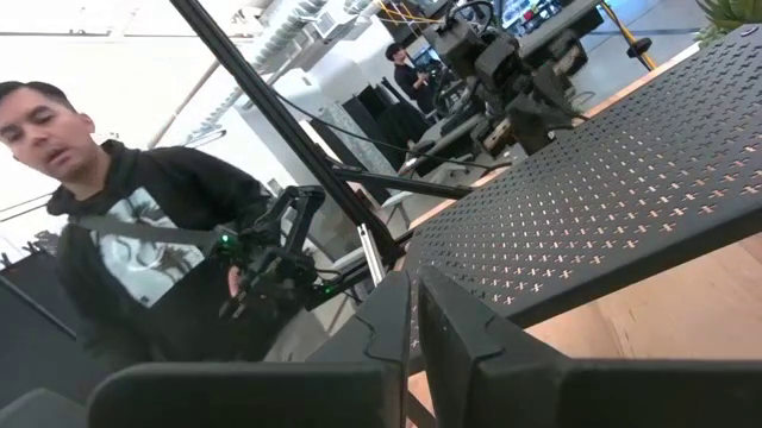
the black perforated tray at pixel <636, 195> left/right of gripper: right
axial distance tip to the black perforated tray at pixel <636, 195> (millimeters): 104
